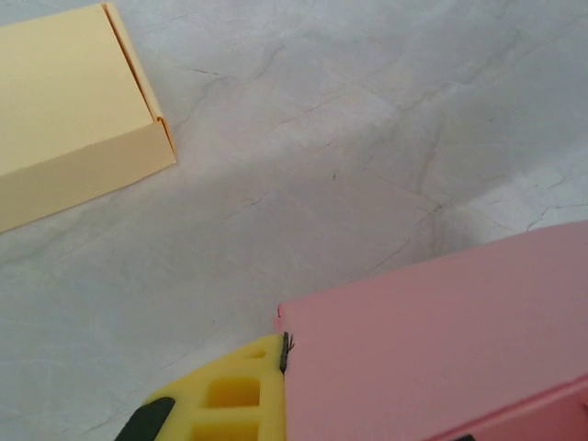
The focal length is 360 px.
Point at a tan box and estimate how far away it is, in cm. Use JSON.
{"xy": [84, 132], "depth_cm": 19.7}
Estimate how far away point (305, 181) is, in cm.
24.6
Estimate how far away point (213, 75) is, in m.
0.27
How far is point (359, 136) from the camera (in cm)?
26.3
